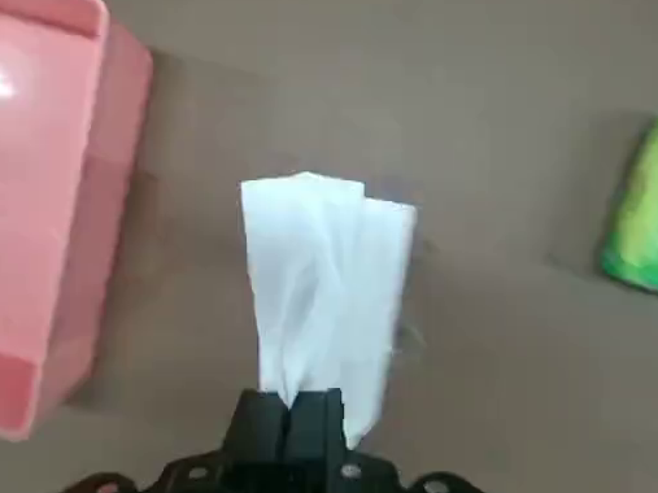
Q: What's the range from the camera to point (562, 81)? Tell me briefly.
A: Roughly 41.2 cm.
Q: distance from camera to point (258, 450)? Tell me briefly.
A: About 11.2 cm from the camera.
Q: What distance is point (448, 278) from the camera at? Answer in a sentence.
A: The depth is 43.5 cm.
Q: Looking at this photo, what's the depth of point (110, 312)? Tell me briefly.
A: Roughly 45.5 cm.
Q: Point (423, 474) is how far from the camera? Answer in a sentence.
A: Its depth is about 45.5 cm.
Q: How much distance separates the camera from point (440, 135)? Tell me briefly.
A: 42.2 cm or so.
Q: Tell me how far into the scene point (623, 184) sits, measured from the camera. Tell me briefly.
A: Maybe 41.8 cm.
